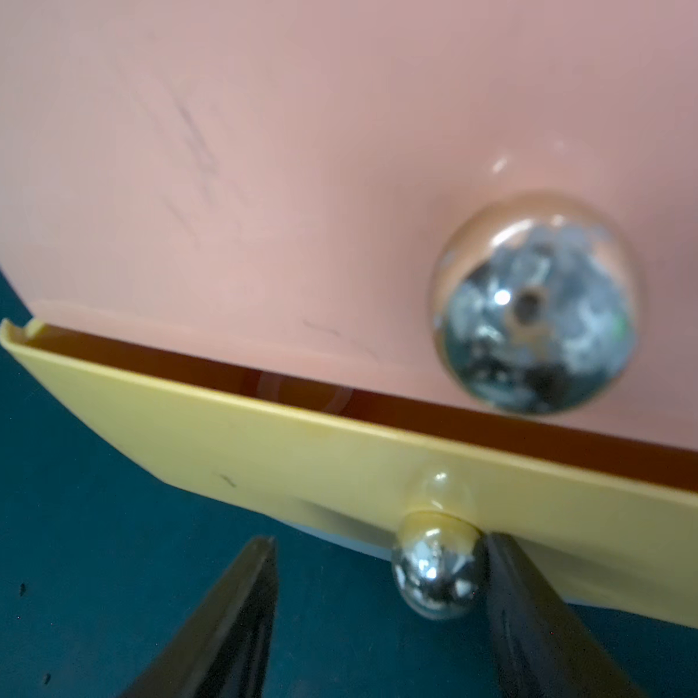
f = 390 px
(1) Side of the silver knob @ (437, 561) with respect to the end effector: left or right?
Solution: right
(2) camera image wise should i go up or down to be aiming at the silver knob @ (437, 561)
Solution: up
